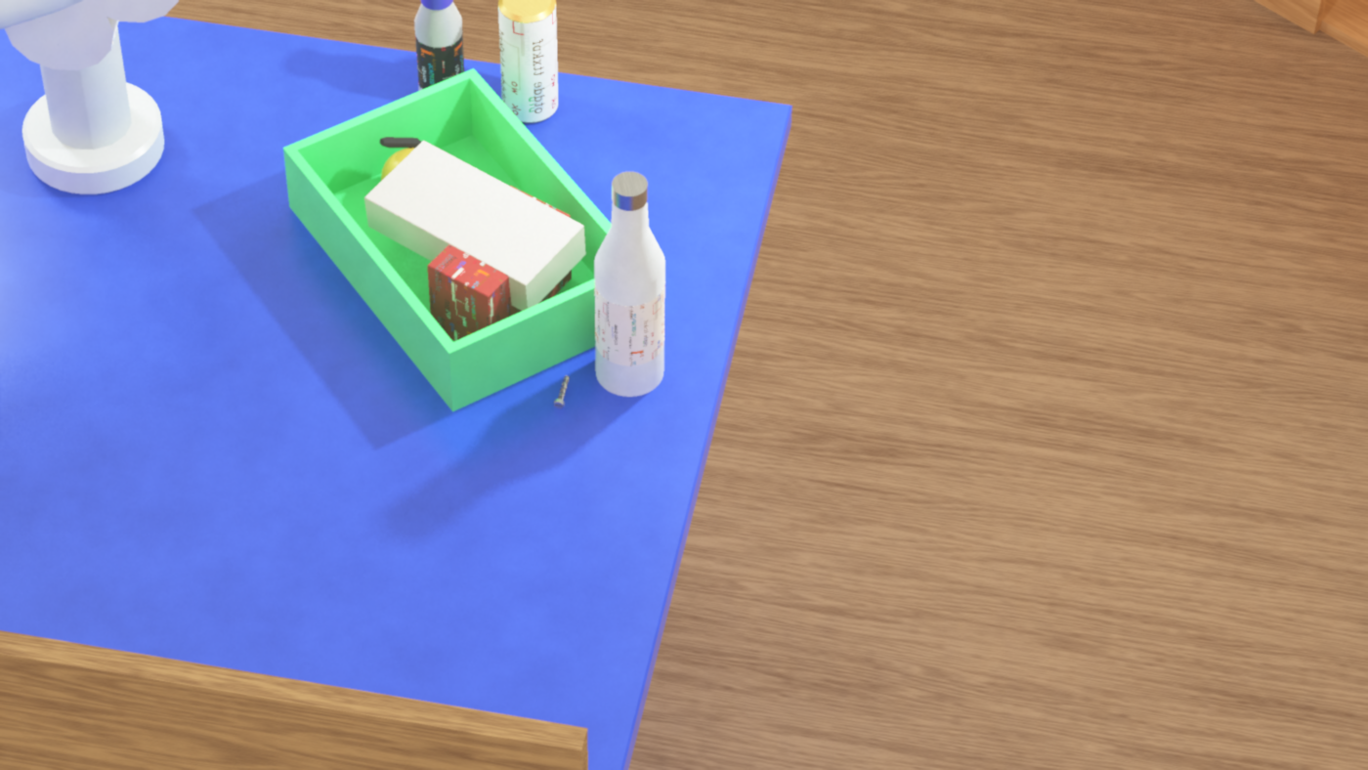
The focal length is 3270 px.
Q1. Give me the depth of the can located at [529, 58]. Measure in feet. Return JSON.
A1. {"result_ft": 10.0}

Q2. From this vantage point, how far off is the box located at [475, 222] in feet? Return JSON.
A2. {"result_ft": 9.5}

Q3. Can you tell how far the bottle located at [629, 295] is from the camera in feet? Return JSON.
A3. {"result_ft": 9.1}

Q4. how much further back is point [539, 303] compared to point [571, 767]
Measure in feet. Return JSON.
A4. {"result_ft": 1.8}

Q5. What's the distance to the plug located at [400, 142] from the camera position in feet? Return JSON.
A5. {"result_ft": 9.8}

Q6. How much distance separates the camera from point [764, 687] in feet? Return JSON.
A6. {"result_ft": 11.4}

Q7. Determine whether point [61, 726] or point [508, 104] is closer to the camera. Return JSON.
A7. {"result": "point [61, 726]"}

